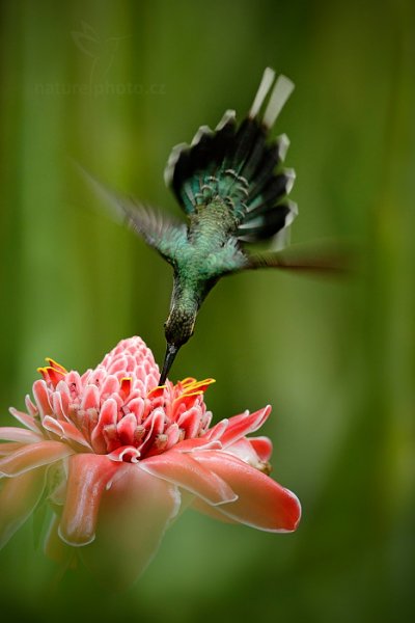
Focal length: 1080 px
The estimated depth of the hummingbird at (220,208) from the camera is 39.0cm.
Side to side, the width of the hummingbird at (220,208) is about 8.8cm.
